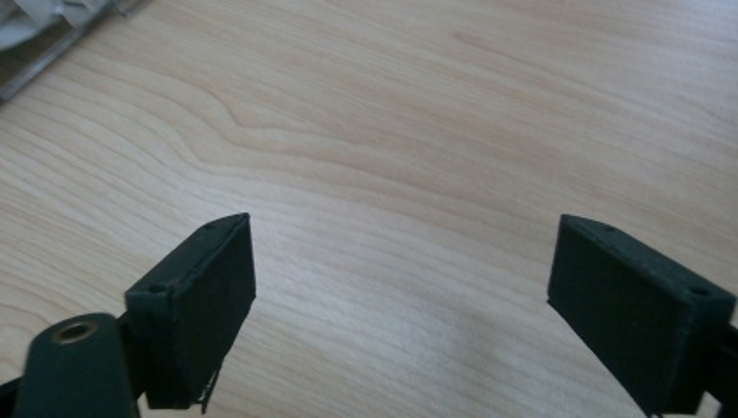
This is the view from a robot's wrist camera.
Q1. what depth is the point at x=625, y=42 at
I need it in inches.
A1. 8.1 inches

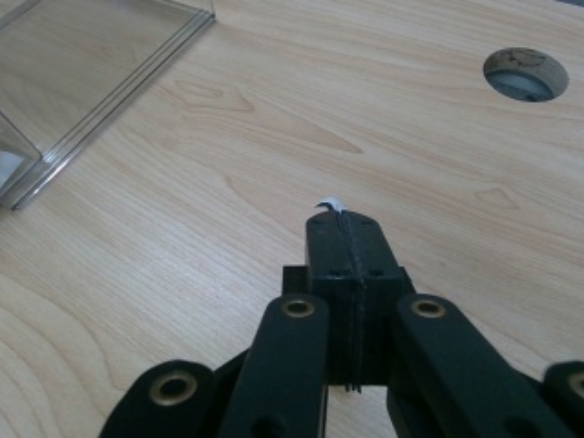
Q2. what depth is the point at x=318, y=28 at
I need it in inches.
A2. 10.8 inches

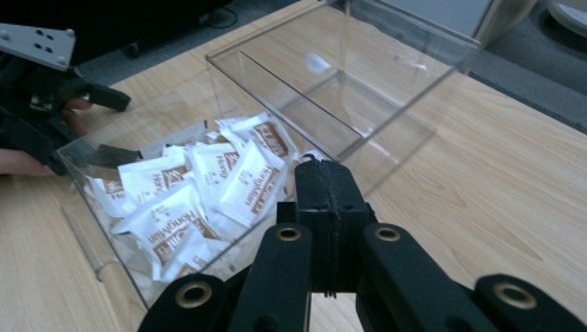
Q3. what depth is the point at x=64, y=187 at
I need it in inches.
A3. 12.3 inches

